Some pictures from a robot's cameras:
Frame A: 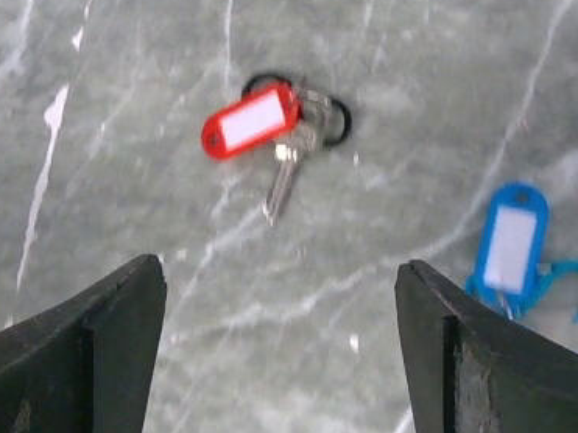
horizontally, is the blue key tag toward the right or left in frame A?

Right.

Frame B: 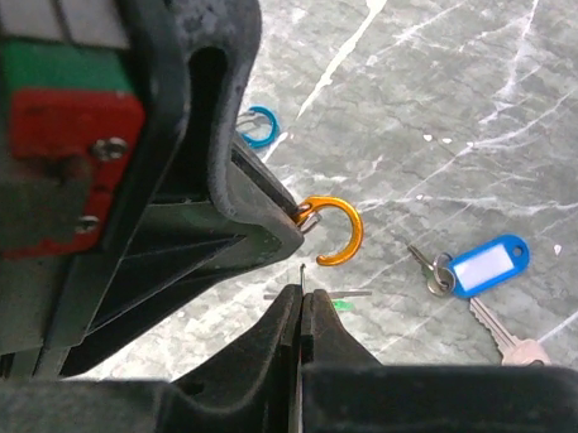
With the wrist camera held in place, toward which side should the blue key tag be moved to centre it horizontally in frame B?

Left.

